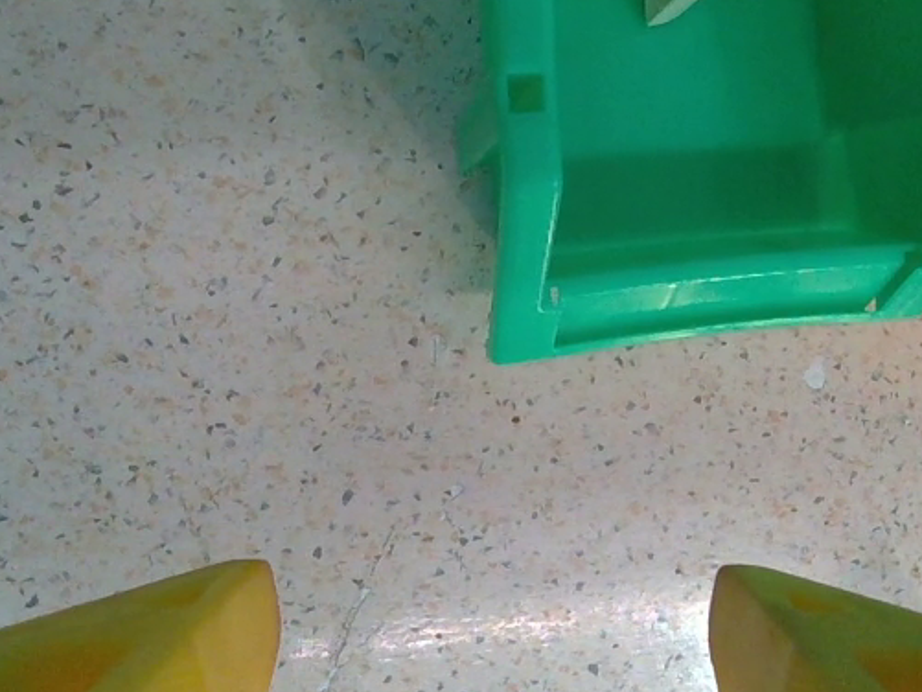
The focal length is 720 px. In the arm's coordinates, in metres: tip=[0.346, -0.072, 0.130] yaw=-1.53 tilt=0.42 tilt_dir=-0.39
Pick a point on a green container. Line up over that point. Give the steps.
Green container: at (703, 212)
Where the gripper would land: (420, 422)
Offset right in the picture ≈ 0.085 m
Offset up in the picture ≈ 0.061 m
Picture right, in the arm's axes = (cos(yaw), sin(yaw)) = (cos(-1.53), sin(-1.53)) = (0.041, -0.999)
Picture up, in the arm's axes = (-sin(yaw), cos(yaw)) = (0.999, 0.041)
Move = offset right × picture right + offset up × picture up = 0.085 × (0.041, -0.999) + 0.061 × (0.999, 0.041) = (0.064, -0.082) m
Target = tip + move = (0.346, -0.072) + (0.064, -0.082) = (0.410, -0.154) m
Length of the move = √(0.064² + (-0.082)²) = 0.104 m
Lined up before the move (within 0.02 m)? 0.104 ≥ 0.02, so no
